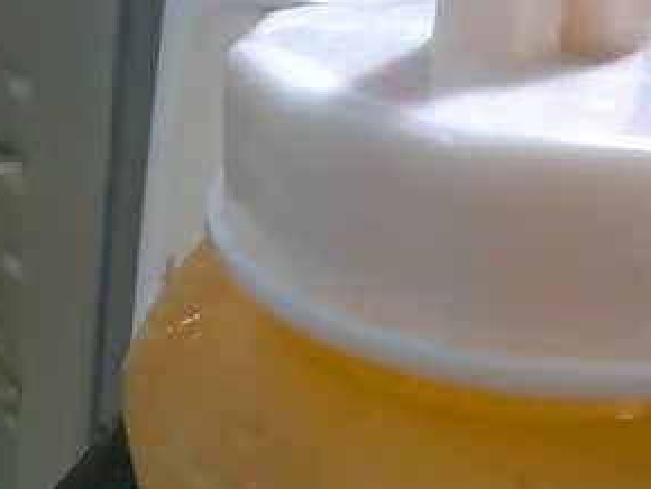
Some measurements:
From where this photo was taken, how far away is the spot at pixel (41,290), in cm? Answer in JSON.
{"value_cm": 64.0}

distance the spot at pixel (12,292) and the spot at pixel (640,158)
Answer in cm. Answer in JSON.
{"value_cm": 66.1}

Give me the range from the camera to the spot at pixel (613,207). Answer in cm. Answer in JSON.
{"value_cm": 6.2}

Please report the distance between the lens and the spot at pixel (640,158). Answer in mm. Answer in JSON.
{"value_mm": 62}

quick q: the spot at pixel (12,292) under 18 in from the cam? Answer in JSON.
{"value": false}

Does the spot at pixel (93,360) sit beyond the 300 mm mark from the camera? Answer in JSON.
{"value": true}

